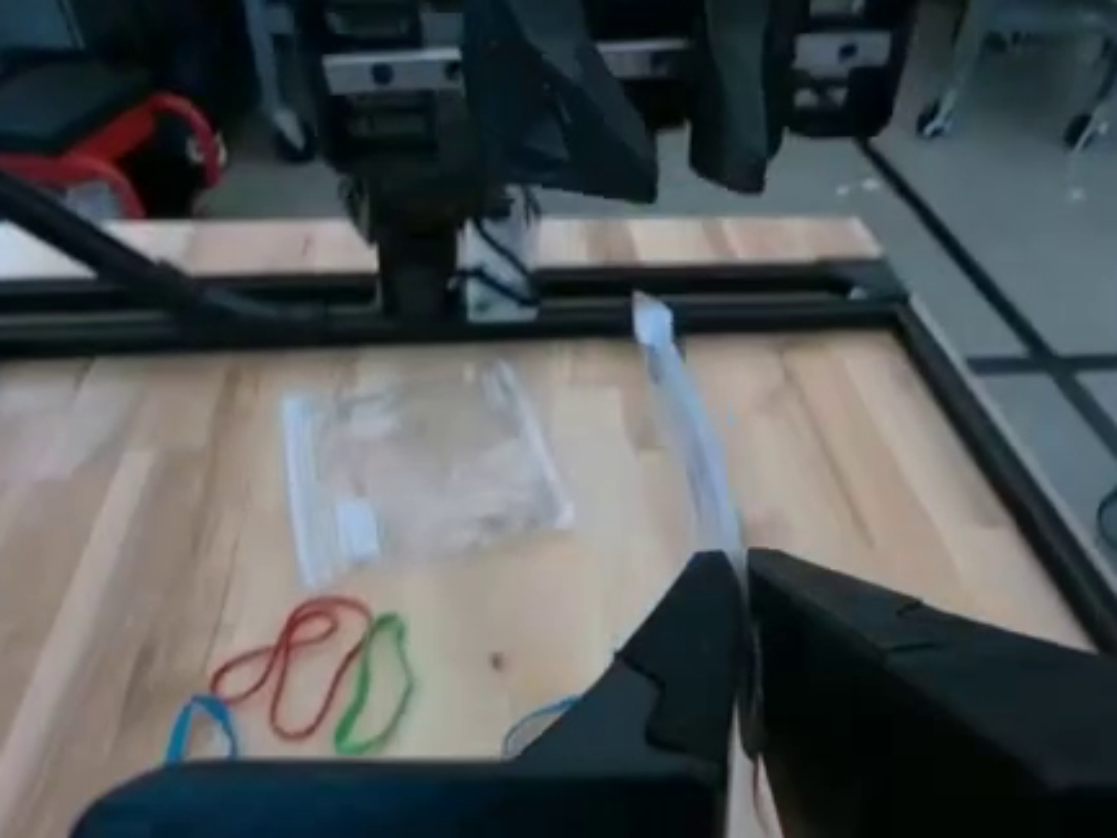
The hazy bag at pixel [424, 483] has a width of 15.5 cm.
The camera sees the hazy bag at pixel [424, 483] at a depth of 50.5 cm.
